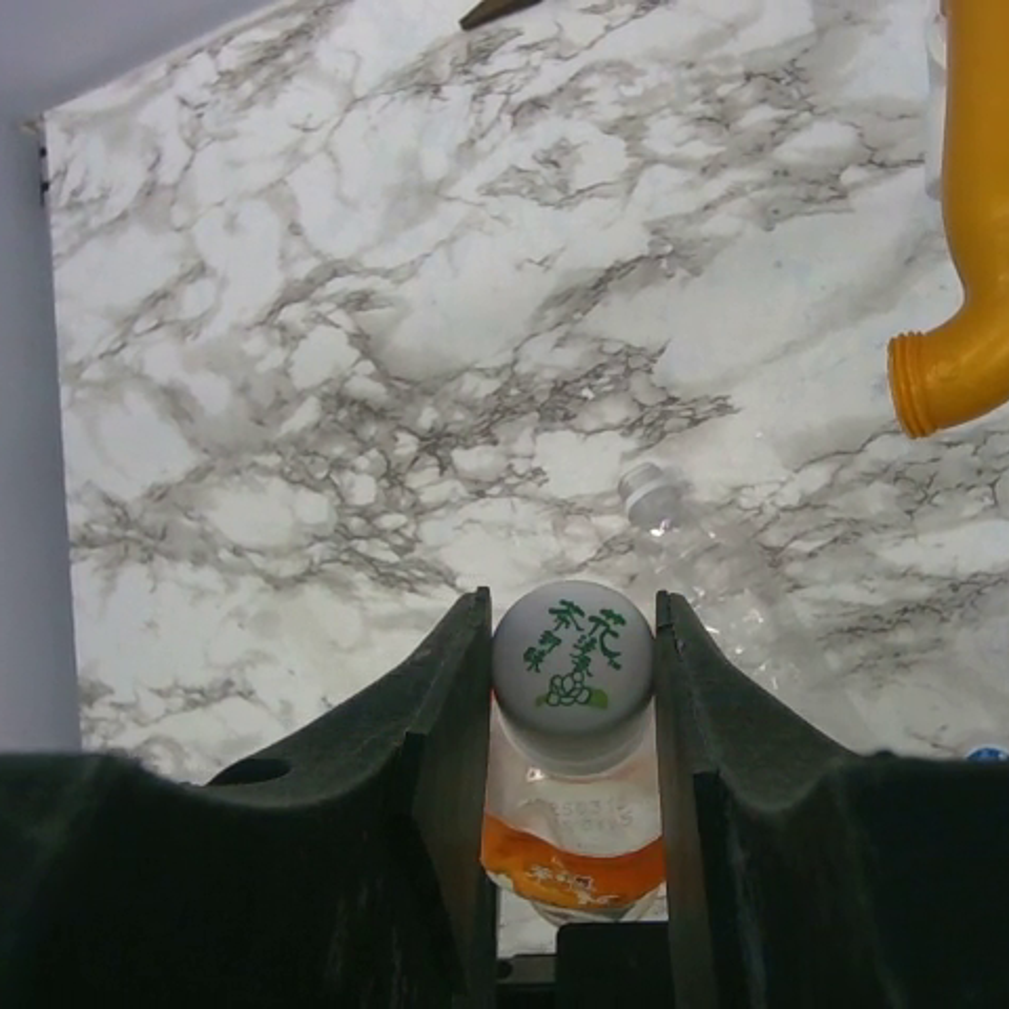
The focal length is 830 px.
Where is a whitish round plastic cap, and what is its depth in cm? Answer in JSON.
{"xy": [572, 671], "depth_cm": 13.7}
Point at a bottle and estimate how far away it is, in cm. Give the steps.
Pixel: (703, 558)
Endpoints: (622, 478), (857, 707)
Span in the image = √((857 − 622)² + (707 − 478)²) = 328 px
Actual span ≈ 17.6 cm
Depth = focal length × actual span / span in the image = 830 × 17.6 / 328 = 44.5 cm
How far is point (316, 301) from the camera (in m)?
0.568
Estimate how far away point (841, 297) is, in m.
0.440
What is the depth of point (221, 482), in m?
0.598
